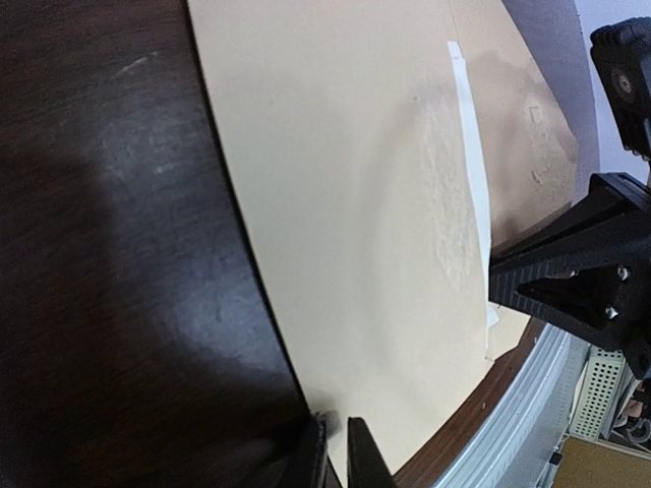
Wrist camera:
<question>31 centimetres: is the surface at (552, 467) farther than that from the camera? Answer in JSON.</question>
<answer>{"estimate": true}</answer>
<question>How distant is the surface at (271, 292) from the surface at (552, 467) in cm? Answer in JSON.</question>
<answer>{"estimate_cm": 80.1}</answer>
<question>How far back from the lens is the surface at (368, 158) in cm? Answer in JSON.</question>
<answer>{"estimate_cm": 9.2}</answer>
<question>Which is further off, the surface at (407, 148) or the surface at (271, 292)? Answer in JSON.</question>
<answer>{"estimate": "surface at (407, 148)"}</answer>
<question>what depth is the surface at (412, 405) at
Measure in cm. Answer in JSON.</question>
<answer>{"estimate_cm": 12.5}</answer>
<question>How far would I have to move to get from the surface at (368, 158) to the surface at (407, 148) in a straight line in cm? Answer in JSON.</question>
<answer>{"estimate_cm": 1.8}</answer>
